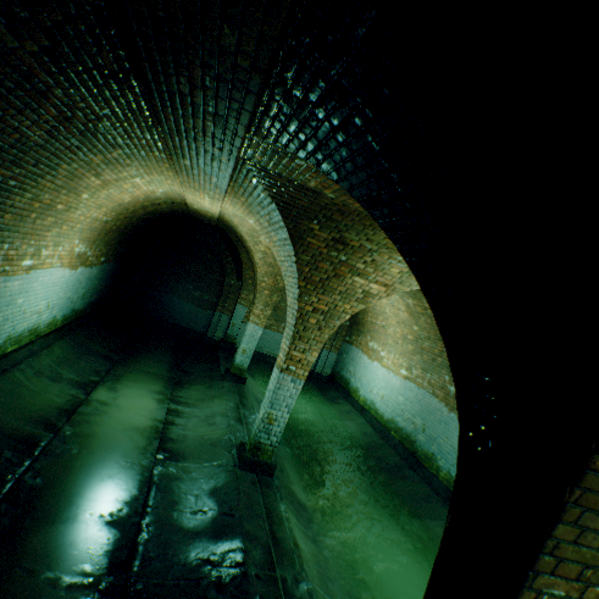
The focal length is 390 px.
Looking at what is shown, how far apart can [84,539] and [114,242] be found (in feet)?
29.5

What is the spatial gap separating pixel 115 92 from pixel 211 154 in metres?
1.05

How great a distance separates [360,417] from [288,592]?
910 centimetres

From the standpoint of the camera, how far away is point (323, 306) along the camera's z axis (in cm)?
643

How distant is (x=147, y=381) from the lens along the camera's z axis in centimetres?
1025

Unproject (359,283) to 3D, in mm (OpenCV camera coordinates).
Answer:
(935, -239, 6140)

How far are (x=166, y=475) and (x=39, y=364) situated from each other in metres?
3.90

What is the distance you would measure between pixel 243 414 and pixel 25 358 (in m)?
4.73

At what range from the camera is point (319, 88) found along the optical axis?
7.12ft

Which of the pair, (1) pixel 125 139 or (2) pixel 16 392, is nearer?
(1) pixel 125 139

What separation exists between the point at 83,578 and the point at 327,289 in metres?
4.74

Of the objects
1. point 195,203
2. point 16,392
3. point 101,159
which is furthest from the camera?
point 195,203

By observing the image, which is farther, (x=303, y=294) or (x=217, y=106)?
(x=303, y=294)

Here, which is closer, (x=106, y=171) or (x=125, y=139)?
(x=125, y=139)

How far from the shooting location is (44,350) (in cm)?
839

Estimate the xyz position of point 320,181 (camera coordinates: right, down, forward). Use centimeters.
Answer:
(22, -122, 410)

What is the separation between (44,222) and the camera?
6.35 metres

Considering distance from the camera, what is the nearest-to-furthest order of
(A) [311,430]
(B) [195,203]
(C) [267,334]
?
(B) [195,203], (A) [311,430], (C) [267,334]

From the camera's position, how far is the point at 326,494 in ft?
26.0

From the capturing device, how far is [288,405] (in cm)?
676

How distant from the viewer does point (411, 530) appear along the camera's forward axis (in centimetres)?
758

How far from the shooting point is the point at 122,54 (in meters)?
2.76

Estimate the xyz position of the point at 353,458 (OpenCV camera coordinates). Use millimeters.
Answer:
(1436, 4243, 10322)
